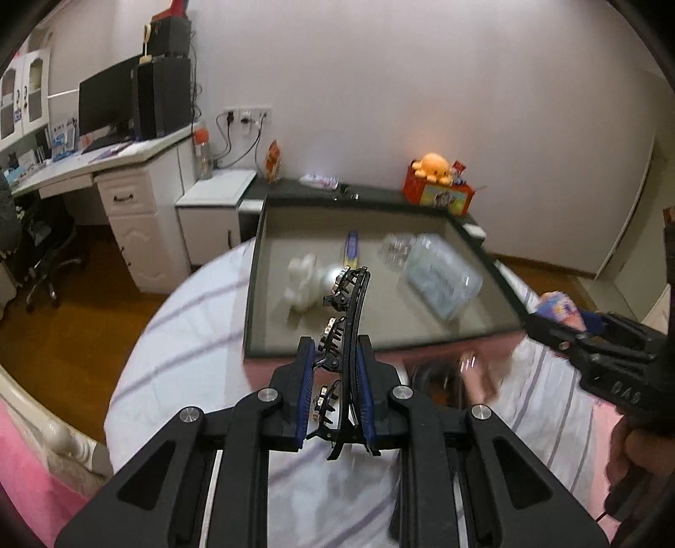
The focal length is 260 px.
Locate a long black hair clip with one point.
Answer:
(344, 320)

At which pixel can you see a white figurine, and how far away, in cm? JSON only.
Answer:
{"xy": [304, 282], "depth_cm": 23.5}

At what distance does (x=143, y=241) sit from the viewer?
0.905 metres

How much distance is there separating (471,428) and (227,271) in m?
0.293

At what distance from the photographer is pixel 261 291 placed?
0.244 meters

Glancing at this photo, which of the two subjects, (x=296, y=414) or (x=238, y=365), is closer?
(x=296, y=414)

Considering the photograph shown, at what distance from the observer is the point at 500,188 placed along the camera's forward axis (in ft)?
4.367

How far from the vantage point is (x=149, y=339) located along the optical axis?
0.209 metres

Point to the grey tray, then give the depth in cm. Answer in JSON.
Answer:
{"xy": [257, 269], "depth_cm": 22.7}

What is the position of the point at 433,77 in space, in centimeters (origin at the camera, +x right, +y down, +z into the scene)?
(50.7, -99.3, 92.8)

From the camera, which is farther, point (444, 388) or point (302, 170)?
point (302, 170)

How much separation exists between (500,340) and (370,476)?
0.171 meters

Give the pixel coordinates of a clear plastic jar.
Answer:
(438, 278)

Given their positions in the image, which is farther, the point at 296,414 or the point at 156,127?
the point at 156,127

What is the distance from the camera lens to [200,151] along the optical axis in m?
1.040

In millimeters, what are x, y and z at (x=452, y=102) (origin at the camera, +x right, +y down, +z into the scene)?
(625, -905, 1011)

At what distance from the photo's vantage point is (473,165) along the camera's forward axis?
1247 millimetres

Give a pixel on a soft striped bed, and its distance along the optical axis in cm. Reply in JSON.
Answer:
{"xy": [190, 337], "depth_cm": 22.0}

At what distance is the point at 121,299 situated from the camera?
1050 millimetres

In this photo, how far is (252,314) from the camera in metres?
0.194

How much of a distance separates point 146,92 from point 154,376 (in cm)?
112.5

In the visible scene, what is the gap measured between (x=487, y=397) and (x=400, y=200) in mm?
1215
